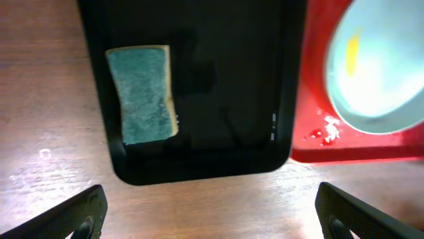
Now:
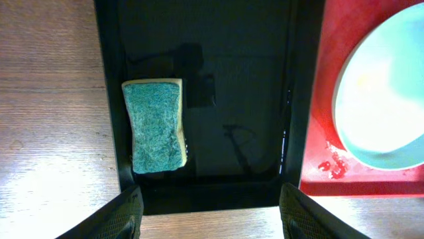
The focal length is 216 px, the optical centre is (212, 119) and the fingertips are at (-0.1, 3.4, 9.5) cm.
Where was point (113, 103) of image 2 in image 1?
[98, 70]
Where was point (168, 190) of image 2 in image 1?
[161, 162]
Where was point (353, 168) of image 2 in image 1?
[344, 135]
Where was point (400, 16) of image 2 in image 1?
out of view
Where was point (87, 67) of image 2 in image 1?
[69, 36]
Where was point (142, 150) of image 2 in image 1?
[131, 120]
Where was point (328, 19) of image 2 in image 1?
out of view
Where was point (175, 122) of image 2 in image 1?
[163, 90]
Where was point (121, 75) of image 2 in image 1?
[105, 43]
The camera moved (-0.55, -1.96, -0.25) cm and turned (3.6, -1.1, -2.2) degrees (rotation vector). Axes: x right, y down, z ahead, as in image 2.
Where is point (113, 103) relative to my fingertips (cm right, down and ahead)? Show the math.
Same point in image 1: (98, 70)
Lens distortion: small
Without the rotation = (98, 70) rotated by (-3.6, 1.1, 2.2) degrees = (106, 80)
Disparity in y = 80 - 103 = -23 px
Pixels from centre = 80 - 119 = -39 px
Depth = (focal length * move down - pixels from centre * move ahead) / disparity = (216 * (-1.96) - (-39) * (-0.25)) / (-23) = (-423.36 - 9.75) / (-23) = -433.11 / (-23) = 18.8 cm
Right of the camera = (x - centre x) * depth / focal length = (113 - 212) * 18.8 / 216 = -8.6 cm
Down from the camera = (y - centre y) * depth / focal length = (103 - 119) * 18.8 / 216 = -1.4 cm
Offset = (right, down, depth) - fingertips = (-8.6, -1.4, 18.8) - (-0.1, 3.4, 9.5) = (-8.5, -4.8, 9.3) cm
If I closed now, would that point be between the fingertips? no
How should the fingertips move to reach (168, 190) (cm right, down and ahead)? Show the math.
Same point in image 1: (161, 162)
Lens distortion: small
Without the rotation = (161, 162) rotated by (-3.6, 1.1, 2.2) degrees = (163, 174)
Disparity in y = 174 - 190 = -16 px
Pixels from centre = 174 - 119 = 55 px
Depth = (focal length * move down - pixels from centre * move ahead) / disparity = (216 * (-1.96) - 55 * (-0.25)) / (-16) = (-423.36 - (-13.75)) / (-16) = -409.61 / (-16) = 25.6 cm
Right of the camera = (x - centre x) * depth / focal length = (168 - 212) * 25.6 / 216 = -5.2 cm
Down from the camera = (y - centre y) * depth / focal length = (190 - 119) * 25.6 / 216 = 8.4 cm
Offset = (right, down, depth) - fingertips = (-5.2, 8.4, 25.6) - (-0.1, 3.4, 9.5) = (-5.1, 5.0, 16.1) cm
If I closed now, would that point be between the fingertips? no
